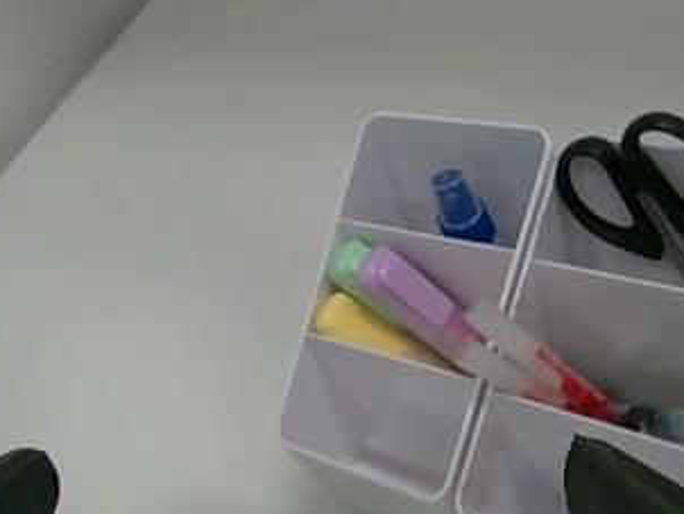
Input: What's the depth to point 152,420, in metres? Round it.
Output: 0.54 metres
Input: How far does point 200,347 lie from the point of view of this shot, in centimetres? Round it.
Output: 57 centimetres
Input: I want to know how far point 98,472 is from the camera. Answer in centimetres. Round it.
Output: 53 centimetres
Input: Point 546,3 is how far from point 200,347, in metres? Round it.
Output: 0.34 metres
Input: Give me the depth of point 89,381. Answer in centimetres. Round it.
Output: 59 centimetres
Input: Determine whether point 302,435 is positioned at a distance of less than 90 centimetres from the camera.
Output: yes
